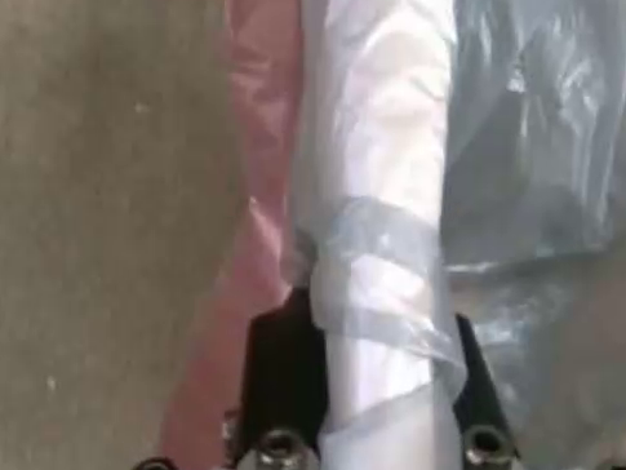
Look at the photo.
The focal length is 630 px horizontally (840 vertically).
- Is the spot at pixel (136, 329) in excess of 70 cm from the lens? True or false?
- False
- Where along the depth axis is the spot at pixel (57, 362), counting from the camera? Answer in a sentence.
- Measured from the camera, the spot at pixel (57, 362) is 32.5 cm away.
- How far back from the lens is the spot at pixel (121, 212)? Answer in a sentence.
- From the viewpoint of this photo, the spot at pixel (121, 212) is 34.6 cm away.
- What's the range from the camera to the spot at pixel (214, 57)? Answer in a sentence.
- From the lens, the spot at pixel (214, 57) is about 37.1 cm away.
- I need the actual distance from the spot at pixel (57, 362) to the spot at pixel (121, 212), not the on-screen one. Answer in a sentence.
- The actual distance between the spot at pixel (57, 362) and the spot at pixel (121, 212) is close to 6.9 cm.
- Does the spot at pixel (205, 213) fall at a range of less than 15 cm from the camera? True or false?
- False
